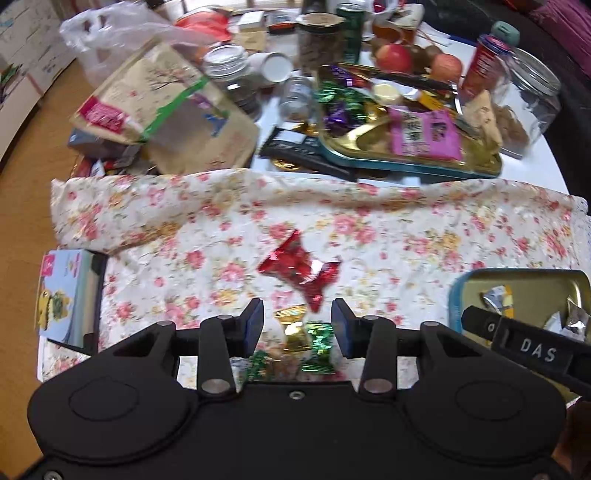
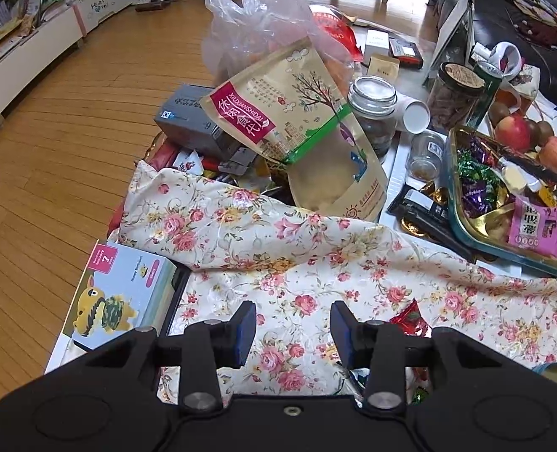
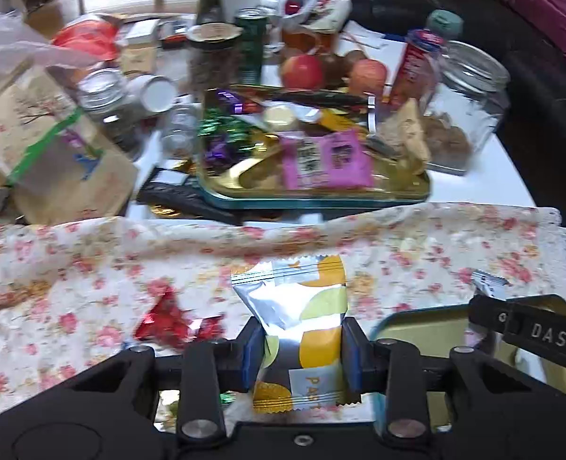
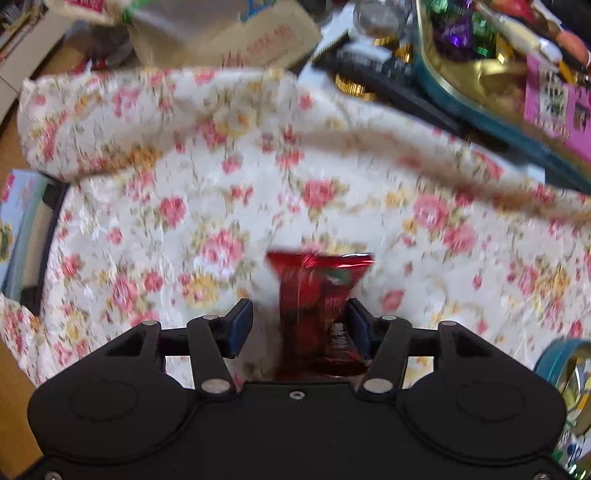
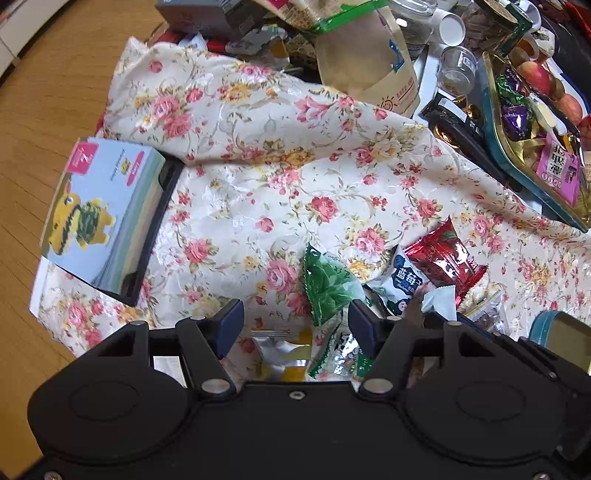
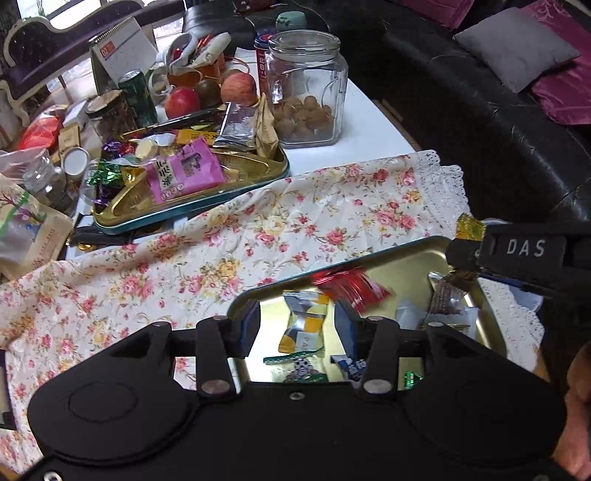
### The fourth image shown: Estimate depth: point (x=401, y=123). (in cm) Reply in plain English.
It's roughly 15.2 centimeters from the lens.

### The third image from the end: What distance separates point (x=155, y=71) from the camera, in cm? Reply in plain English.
I'd estimate 14.8 centimeters.

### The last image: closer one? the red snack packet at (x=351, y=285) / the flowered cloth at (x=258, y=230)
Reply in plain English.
The red snack packet is closer to the camera.

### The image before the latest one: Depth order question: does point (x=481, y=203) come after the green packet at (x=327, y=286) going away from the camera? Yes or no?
yes

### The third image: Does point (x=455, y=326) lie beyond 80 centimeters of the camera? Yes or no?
no

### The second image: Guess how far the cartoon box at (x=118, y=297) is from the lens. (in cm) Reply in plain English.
Close to 32.7 centimeters.

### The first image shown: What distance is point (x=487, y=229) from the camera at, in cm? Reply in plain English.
Close to 34.1 centimeters.

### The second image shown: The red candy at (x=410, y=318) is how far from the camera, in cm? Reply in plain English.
I'd say 32.2 centimeters.

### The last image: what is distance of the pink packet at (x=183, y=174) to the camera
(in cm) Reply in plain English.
35.2 centimeters from the camera.

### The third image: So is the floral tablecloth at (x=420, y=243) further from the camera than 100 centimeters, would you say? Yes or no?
no

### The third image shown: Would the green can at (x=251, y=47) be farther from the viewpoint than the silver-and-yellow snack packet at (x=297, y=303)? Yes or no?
yes

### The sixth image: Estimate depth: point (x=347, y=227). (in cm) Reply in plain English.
Close to 38.2 centimeters.

